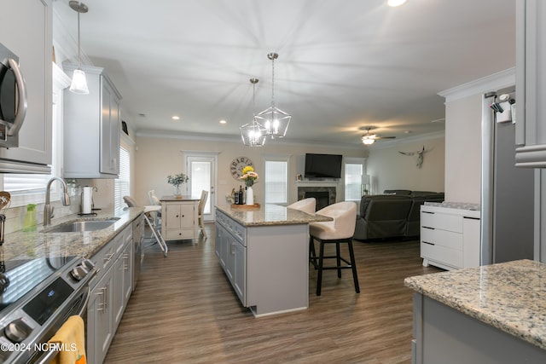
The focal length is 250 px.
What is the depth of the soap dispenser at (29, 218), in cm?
190.5
